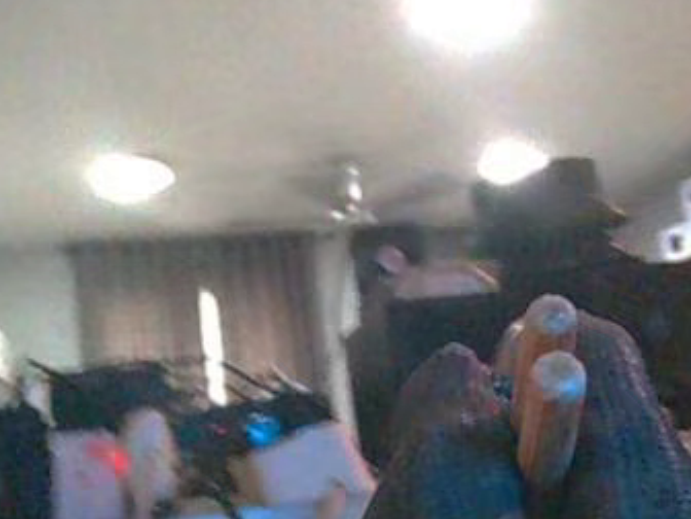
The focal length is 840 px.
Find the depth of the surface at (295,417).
21.6 inches
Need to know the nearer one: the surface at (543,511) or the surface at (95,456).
the surface at (543,511)
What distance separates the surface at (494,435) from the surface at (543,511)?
0.3 inches
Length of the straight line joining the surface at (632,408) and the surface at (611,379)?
0.2 inches
